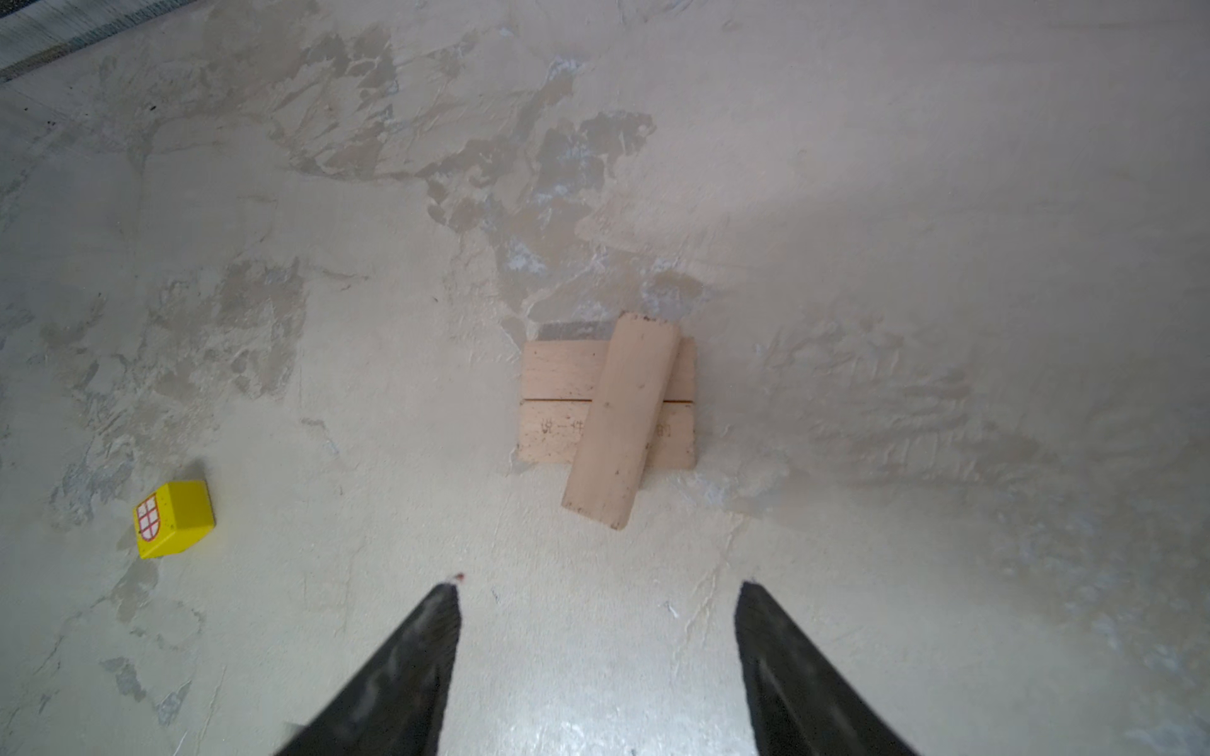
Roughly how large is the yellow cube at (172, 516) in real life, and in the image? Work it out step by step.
Real span ≈ 3.7 cm
Edge pixels: (166, 483), (180, 552)
Span in pixels = √((180 - 166)² + (552 - 483)²) = 70 px
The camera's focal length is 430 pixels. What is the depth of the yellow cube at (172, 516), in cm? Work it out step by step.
Distance from the camera = focal length · real span / span in pixels = 430 · 3.7 / 70 = 22.7 cm
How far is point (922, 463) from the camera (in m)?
0.157
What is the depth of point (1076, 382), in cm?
14.9
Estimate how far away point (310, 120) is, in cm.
27.6
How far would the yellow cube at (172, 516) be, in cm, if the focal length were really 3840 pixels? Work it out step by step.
Distance from the camera = focal length · real span / span in pixels = 3840 · 3.7 / 70 = 203.0 cm
